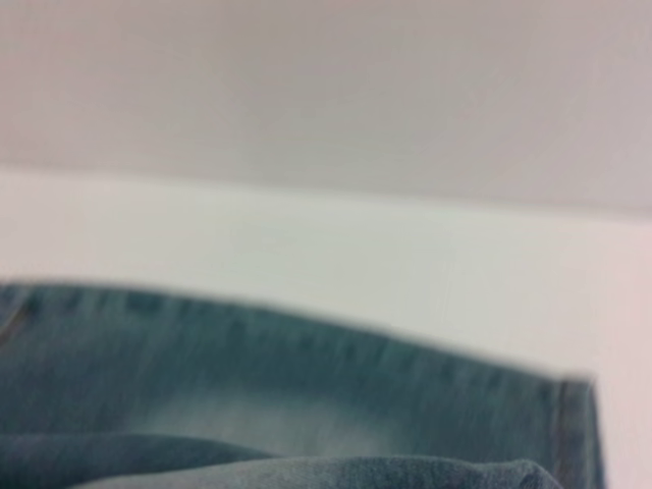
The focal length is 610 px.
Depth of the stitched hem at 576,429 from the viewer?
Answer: 34.1 cm or so.
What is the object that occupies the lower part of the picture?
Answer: It appears to be a piece of blue denim clothing.
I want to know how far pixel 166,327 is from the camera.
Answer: Estimated at 41.5 cm.
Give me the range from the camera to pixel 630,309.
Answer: Estimated at 39.9 cm.
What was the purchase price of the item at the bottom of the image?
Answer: The price cannot be determined from the photo.
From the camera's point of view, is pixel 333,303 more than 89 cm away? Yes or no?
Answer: No
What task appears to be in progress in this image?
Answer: It appears that a denim garment is being handled, possibly to fold or spread it, on a white surface.
